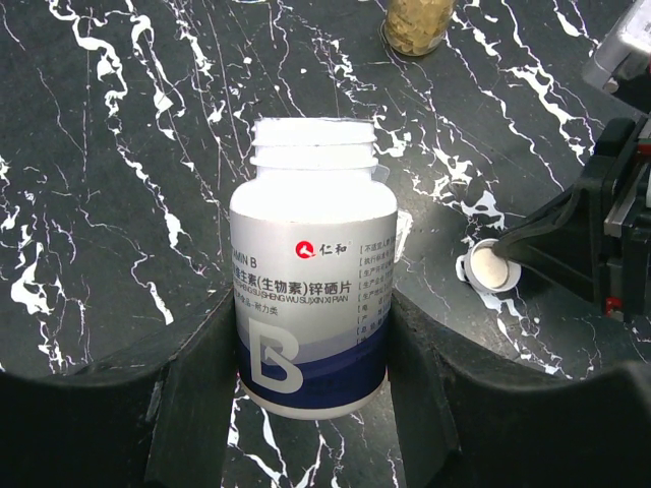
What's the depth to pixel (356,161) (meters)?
0.106 m
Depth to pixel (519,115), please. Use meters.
0.323 m
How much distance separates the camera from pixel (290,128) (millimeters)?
102 mm
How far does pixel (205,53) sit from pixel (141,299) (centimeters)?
21.3 cm
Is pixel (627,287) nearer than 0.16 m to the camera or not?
no
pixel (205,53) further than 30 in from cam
no
